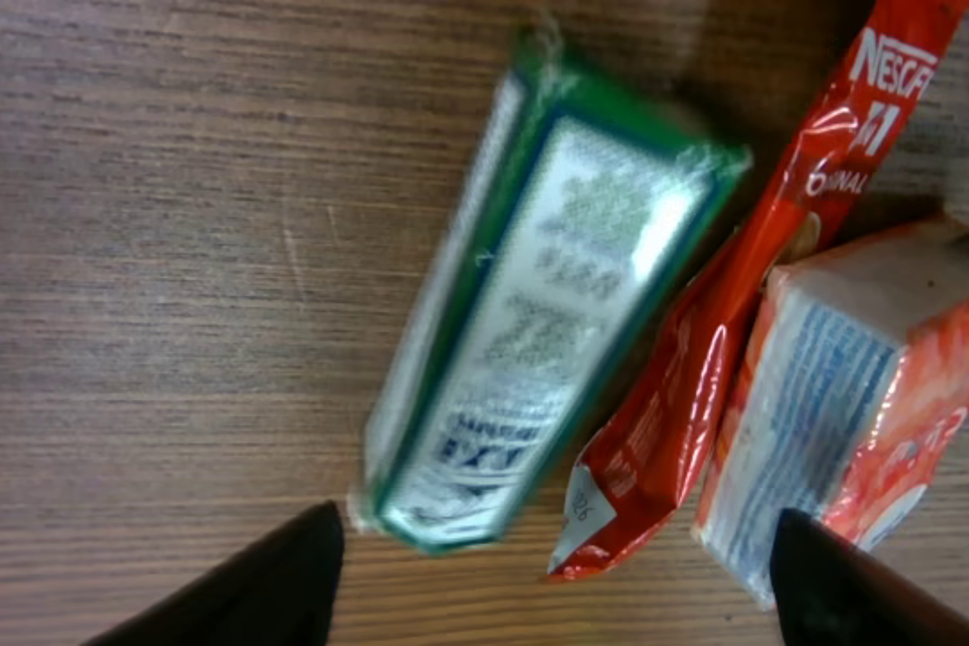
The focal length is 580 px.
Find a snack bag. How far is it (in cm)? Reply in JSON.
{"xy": [894, 320], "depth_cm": 8.6}
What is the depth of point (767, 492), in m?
0.109
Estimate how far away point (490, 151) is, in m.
0.103
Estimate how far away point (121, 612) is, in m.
0.171
